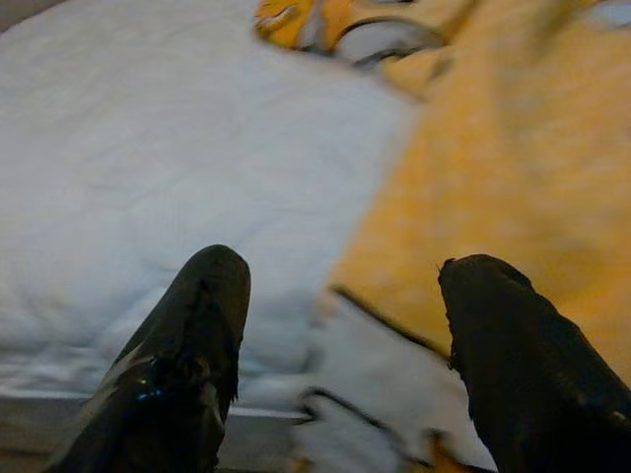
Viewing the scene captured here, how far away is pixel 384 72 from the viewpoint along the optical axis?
430 millimetres

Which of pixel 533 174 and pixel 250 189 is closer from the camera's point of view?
pixel 533 174

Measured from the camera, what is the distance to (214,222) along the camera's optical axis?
342 mm

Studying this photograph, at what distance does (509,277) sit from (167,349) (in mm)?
70

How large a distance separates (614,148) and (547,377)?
0.255 meters

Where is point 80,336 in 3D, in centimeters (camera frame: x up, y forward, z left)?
(-8.4, 32.5, 19.1)

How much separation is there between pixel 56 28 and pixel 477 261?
3.699 feet

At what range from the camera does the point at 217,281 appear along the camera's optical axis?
0.276 ft

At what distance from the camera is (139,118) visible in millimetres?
532

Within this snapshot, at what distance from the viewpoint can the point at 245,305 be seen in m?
0.096

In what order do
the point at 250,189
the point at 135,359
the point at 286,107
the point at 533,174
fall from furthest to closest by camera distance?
the point at 286,107
the point at 250,189
the point at 533,174
the point at 135,359

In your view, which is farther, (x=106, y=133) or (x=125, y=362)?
(x=106, y=133)

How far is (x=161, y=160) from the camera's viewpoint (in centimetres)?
43.8

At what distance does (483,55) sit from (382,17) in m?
0.153

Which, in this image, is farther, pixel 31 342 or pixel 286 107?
pixel 286 107

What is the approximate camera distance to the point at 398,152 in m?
0.350

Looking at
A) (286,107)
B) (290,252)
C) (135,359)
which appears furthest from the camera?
(286,107)

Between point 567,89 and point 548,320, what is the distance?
0.298m

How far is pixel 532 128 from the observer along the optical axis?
279mm

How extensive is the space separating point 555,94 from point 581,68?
0.040m

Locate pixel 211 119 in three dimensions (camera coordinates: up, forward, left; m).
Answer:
(0.138, 0.484, 0.126)

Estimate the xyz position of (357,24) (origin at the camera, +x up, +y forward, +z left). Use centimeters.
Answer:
(23.2, 44.2, -4.6)

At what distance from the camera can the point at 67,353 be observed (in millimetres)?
329
